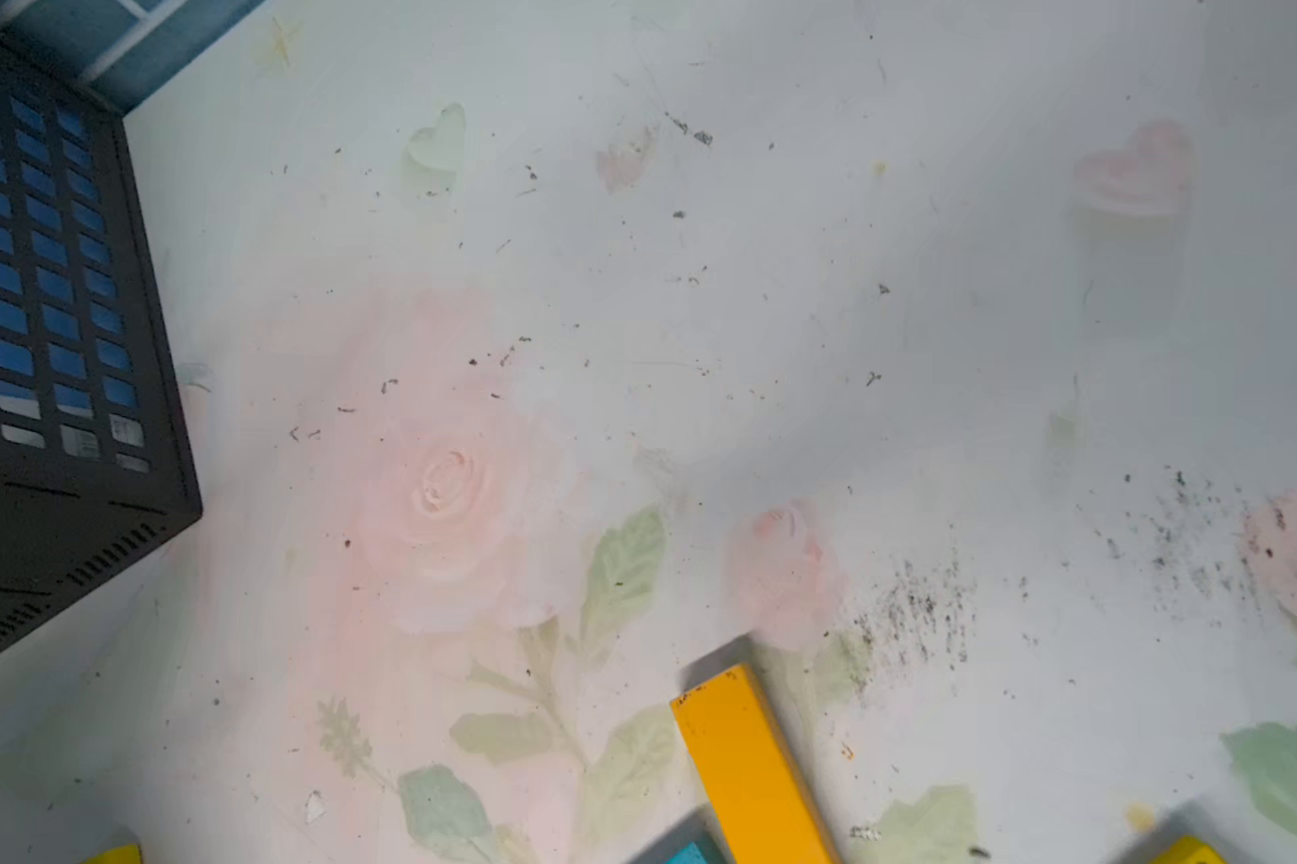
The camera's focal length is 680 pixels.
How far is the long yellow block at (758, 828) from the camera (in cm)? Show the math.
True size ~ 3.0 cm
Edge pixels: (728, 842), (813, 805)
Size in the image = sqrt((813 - 728)**2 + (842 - 805)**2) = 93 px
Distance = focal length * true size / size in the image = 680 * 3.0 / 93 = 21.9 cm
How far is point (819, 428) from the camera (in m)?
0.249
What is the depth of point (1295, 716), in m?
0.195
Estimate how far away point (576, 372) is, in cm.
28.4
